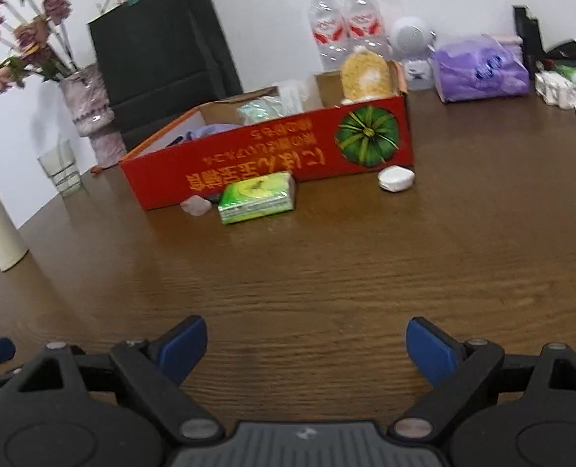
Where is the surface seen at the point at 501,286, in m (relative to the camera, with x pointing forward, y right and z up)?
(0.177, 0.119, -0.030)

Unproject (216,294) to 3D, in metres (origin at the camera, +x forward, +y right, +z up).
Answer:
(0.249, -0.050, -0.043)

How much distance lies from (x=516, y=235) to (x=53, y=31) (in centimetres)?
82.9

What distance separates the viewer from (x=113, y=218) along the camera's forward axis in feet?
1.494

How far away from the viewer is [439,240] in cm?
22.7

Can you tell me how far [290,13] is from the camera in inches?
23.78

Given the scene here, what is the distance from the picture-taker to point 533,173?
259 mm

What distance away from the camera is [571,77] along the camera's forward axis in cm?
36.8

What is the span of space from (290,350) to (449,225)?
0.139 meters

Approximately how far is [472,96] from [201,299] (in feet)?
1.441

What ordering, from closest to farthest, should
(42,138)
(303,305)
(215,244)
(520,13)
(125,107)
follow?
1. (303,305)
2. (215,244)
3. (520,13)
4. (125,107)
5. (42,138)

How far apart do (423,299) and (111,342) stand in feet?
0.702

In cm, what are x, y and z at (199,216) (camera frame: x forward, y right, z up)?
(36.6, -9.1, 1.7)

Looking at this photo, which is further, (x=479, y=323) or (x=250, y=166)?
(x=250, y=166)

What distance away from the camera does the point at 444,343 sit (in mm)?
101

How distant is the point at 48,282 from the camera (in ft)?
1.171

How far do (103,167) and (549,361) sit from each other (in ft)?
2.863

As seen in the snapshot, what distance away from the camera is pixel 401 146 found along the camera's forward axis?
0.313 metres

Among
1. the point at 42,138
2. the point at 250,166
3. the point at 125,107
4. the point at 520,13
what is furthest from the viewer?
the point at 42,138

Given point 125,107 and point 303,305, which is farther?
point 125,107

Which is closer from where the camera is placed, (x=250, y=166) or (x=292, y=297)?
(x=292, y=297)

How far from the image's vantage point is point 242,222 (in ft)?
1.070

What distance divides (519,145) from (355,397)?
30.0 centimetres
